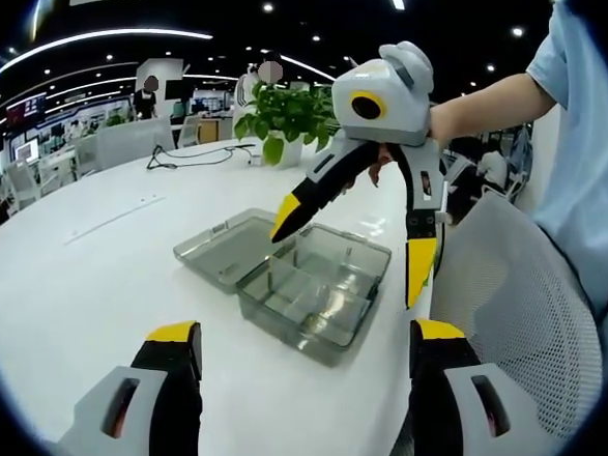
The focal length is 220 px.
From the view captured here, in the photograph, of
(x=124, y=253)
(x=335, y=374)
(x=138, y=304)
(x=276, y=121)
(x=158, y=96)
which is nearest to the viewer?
(x=335, y=374)

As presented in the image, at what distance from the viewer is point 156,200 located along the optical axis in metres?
0.42

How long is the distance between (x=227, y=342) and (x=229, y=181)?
0.46m

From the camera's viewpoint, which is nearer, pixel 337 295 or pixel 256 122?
pixel 337 295

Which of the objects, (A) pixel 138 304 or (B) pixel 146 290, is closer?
(A) pixel 138 304

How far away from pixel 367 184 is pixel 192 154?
28.89 inches

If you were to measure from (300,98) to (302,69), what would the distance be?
4885 mm

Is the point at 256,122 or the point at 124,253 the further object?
the point at 256,122

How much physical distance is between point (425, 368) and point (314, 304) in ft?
0.59

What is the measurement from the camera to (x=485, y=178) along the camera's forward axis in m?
1.82

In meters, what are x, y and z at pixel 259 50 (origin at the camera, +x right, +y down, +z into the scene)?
(-1.046, -4.175, 3.799)

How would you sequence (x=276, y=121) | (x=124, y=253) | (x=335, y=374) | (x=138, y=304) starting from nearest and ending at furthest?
(x=335, y=374), (x=138, y=304), (x=124, y=253), (x=276, y=121)

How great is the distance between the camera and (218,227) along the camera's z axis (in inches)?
11.86

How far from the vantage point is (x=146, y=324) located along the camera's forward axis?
17.2 centimetres

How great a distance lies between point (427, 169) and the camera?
5.71 inches

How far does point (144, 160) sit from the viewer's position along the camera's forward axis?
2.510ft

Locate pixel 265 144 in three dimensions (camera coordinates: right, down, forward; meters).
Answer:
(-0.120, -0.261, 0.641)

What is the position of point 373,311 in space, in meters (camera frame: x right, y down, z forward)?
(0.082, 0.099, 0.236)

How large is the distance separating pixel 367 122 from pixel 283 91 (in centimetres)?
61.2

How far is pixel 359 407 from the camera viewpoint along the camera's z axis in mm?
134

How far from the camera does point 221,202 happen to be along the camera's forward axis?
1.463 feet

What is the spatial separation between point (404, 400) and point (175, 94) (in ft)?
13.61

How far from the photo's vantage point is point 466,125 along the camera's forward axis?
180 mm
